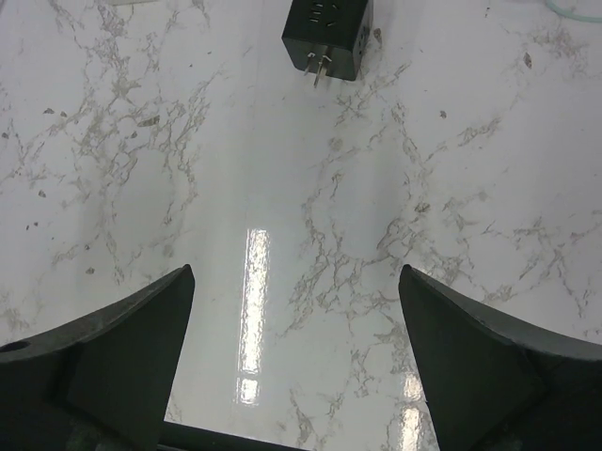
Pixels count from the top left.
depth difference (the point at <45, 212> farther than the point at <553, 310>) = 10.1 centimetres
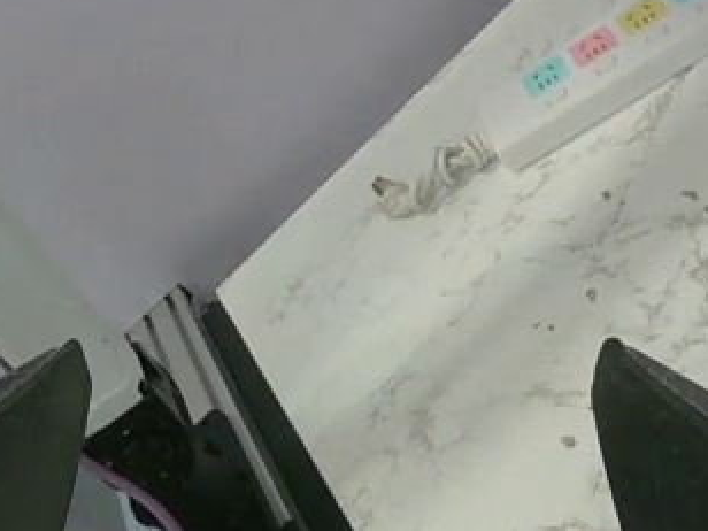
depth difference (the point at <359, 49> farther than the point at <566, 345>) = 31.9 centimetres
